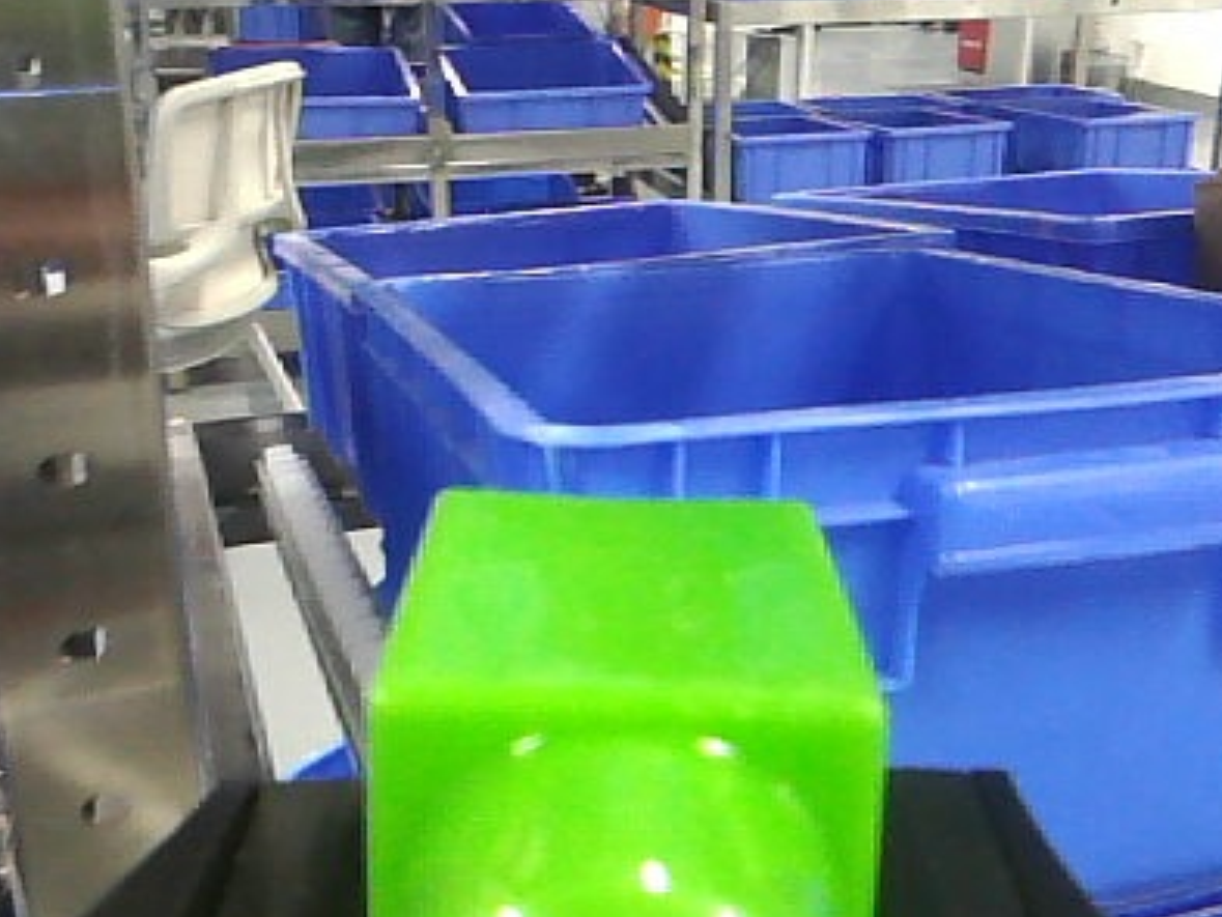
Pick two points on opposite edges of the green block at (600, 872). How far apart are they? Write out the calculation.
Actual size ≈ 3.0 cm
Edge pixels: (366, 868), (879, 878)
Size in pixels = sqrt((879 - 366)^2 + (878 - 868)^2) = 513 px
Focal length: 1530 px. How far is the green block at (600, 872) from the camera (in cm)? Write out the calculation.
Distance = focal length * actual size / size in pixels = 1530 * 3.0 / 513 = 8.9 cm
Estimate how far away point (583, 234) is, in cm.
111.9
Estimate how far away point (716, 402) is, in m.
0.824
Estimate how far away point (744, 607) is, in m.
0.100
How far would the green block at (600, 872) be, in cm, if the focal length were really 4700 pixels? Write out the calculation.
Distance = focal length * actual size / size in pixels = 4700 * 3.0 / 513 = 27.5 cm
